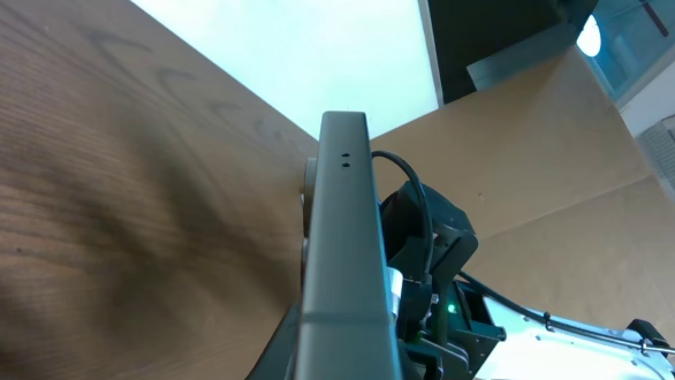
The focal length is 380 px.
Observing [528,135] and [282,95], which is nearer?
[282,95]

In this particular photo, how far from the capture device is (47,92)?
316 mm

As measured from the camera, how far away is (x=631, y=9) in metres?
2.677

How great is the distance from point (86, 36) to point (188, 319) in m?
0.303

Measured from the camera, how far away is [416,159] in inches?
44.00

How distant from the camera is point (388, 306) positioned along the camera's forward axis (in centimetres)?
7.2

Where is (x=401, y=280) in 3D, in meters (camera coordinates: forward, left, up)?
(0.183, -0.031, -0.044)

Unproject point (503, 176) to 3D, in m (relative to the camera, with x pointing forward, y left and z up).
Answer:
(1.026, -0.462, 0.037)

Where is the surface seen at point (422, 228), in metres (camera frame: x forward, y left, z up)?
(0.251, -0.057, -0.026)

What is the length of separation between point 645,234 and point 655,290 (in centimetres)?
13.5

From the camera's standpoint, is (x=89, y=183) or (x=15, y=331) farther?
(x=89, y=183)

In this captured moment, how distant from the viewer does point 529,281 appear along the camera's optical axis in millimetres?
963

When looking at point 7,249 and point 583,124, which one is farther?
point 583,124

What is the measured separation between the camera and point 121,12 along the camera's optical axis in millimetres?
452

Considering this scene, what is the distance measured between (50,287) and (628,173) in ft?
3.791

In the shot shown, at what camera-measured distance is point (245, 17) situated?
0.577m

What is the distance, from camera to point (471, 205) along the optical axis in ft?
3.420

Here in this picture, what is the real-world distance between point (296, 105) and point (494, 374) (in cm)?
69.1

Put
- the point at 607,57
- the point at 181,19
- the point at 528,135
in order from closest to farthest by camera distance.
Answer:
1. the point at 181,19
2. the point at 528,135
3. the point at 607,57

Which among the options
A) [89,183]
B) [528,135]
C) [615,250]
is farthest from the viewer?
[528,135]

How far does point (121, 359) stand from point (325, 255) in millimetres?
285

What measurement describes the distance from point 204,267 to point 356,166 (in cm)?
35.6

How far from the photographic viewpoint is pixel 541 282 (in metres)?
0.953
